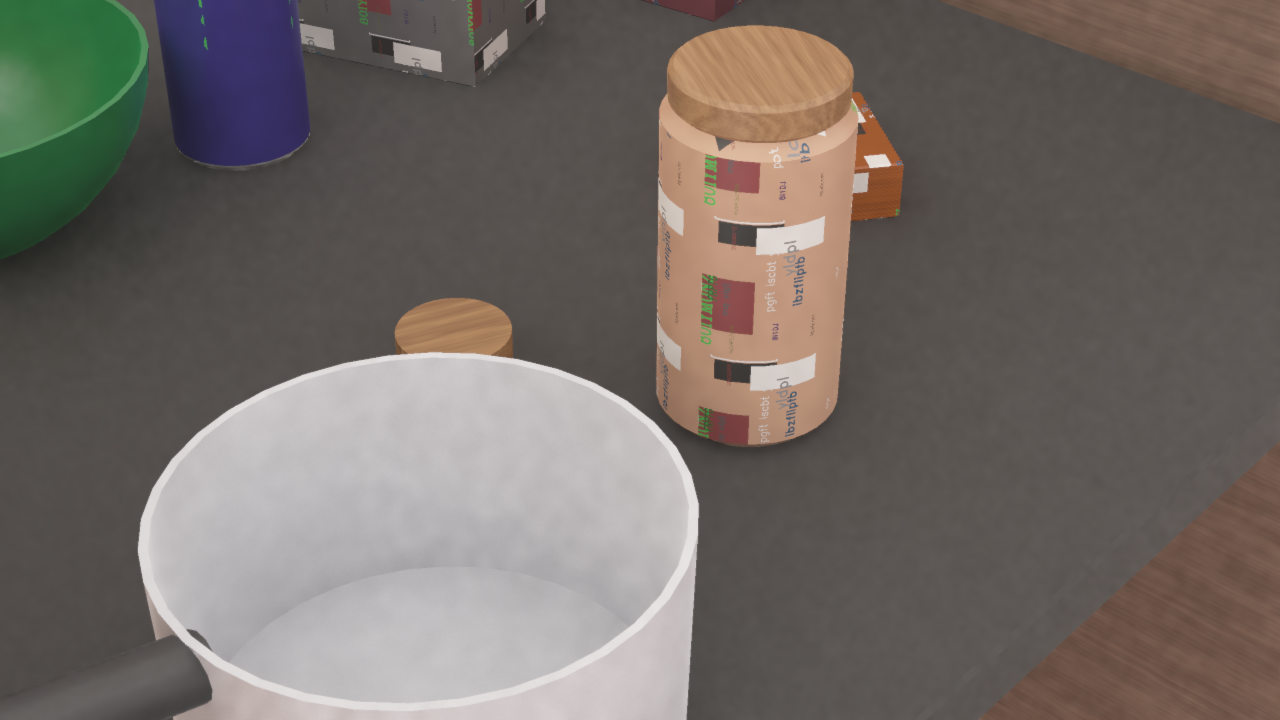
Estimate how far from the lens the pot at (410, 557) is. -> 73.6 cm.
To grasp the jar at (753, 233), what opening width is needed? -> 7.1 cm.
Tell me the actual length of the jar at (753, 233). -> 16.2 cm.
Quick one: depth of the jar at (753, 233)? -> 74.2 cm.
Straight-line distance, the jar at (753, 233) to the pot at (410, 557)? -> 17.1 cm.
